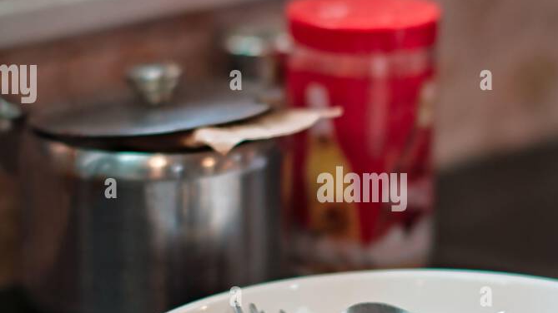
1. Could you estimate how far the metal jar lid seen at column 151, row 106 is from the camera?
0.804 meters
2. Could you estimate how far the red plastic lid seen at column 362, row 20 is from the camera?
0.856 meters
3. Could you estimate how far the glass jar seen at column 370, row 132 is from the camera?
0.861 meters
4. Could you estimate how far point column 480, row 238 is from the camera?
0.947 meters
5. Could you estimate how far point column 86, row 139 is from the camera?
0.774 meters
